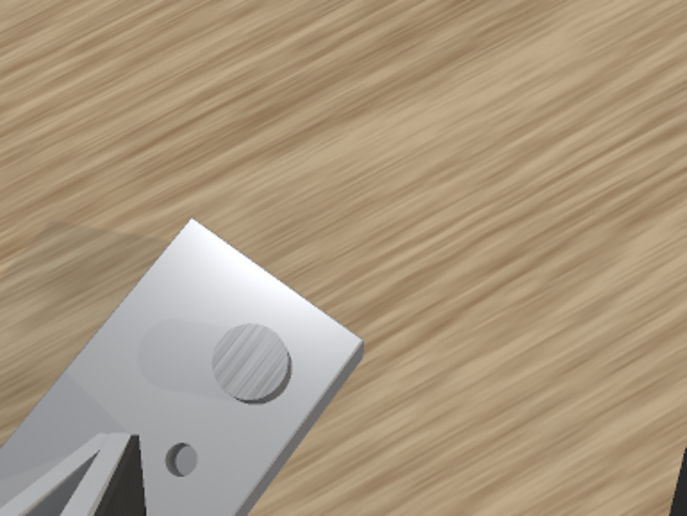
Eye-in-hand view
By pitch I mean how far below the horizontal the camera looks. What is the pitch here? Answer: 72 deg
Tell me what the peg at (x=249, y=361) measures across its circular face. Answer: 1.7 centimeters
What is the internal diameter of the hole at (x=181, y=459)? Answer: 0.8 centimeters
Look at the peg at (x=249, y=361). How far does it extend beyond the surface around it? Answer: 1.0 centimeters
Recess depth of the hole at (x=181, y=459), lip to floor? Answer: 1.0 centimeters
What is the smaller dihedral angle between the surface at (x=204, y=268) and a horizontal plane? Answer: 0 deg
